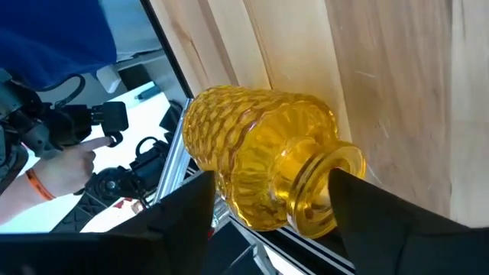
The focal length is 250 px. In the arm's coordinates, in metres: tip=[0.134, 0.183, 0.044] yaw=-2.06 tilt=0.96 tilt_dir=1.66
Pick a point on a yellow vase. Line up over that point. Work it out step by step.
Yellow vase: at (260, 133)
Spot straight below the gripper: (273, 179)
Gap right in the picture: about -0.010 m
Gap up in the picture: about 0.021 m
Picture right, in the arm's axes = (cos(yaw), sin(yaw)) = (cos(-2.06), sin(-2.06)) = (-0.470, -0.883)
Picture up, in the arm's axes = (-sin(yaw), cos(yaw)) = (0.883, -0.470)
Move = gap right * picture right + gap up * picture up = -0.010 * (-0.470, -0.883) + 0.021 * (0.883, -0.470) = (0.023, -0.001) m
Target = tip + move = (0.134, 0.183) + (0.023, -0.001) = (0.157, 0.182) m
Distance to move = sqrt(0.023^2 + (-0.001)^2) = 0.023 m
Lined up to begin with (within 0.02 m)? 0.023 >= 0.02, so no
